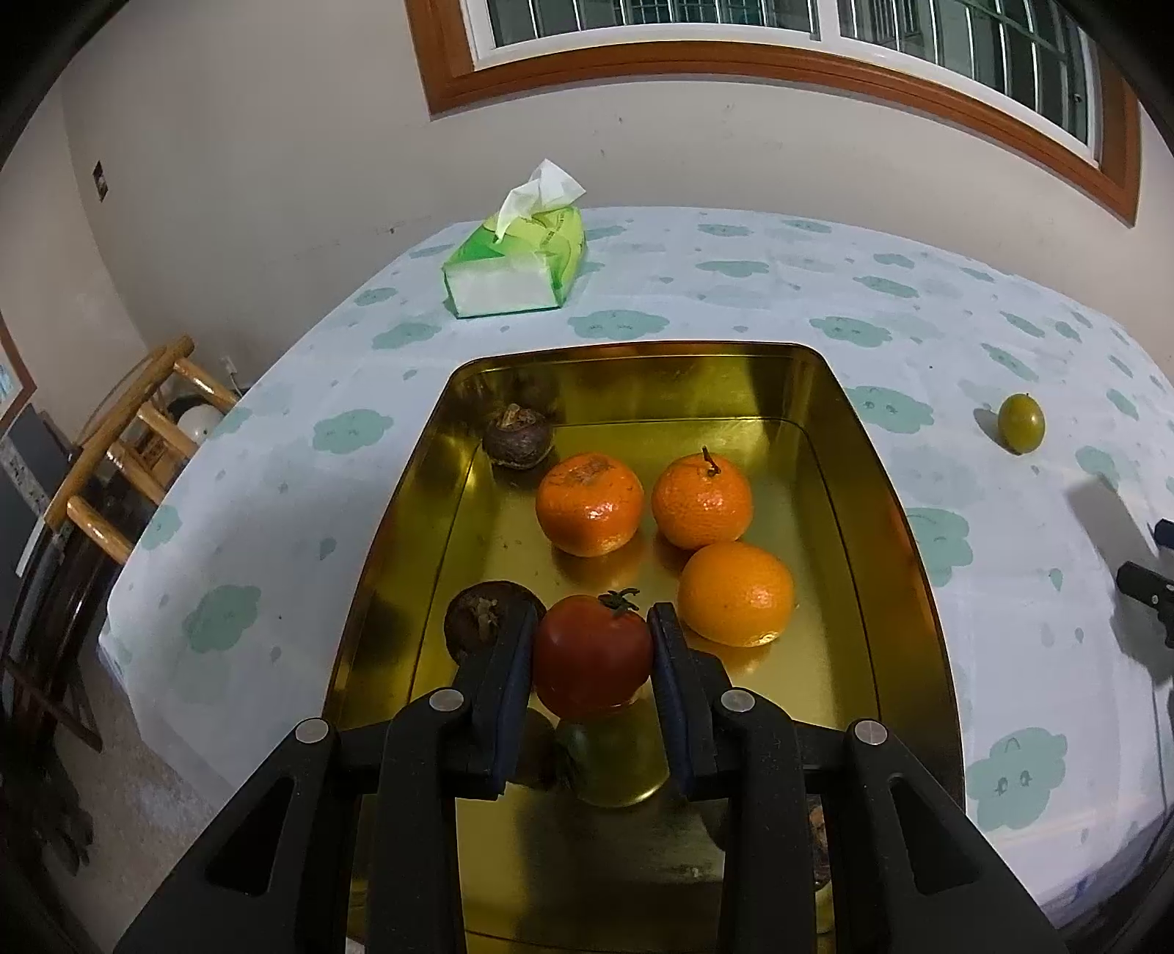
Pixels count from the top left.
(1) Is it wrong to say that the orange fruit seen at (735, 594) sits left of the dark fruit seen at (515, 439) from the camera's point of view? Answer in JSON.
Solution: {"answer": "yes"}
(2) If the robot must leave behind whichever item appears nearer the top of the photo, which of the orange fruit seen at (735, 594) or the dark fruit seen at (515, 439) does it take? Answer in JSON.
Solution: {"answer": "the orange fruit"}
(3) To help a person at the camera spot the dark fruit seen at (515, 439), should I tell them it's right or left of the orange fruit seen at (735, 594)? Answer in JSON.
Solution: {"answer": "left"}
